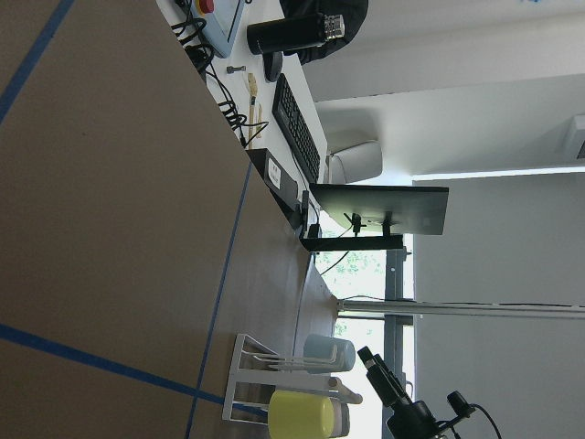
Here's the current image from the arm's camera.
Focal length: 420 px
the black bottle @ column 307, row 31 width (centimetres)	6.7
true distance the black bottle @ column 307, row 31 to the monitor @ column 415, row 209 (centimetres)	49.8
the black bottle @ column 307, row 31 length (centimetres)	22.9
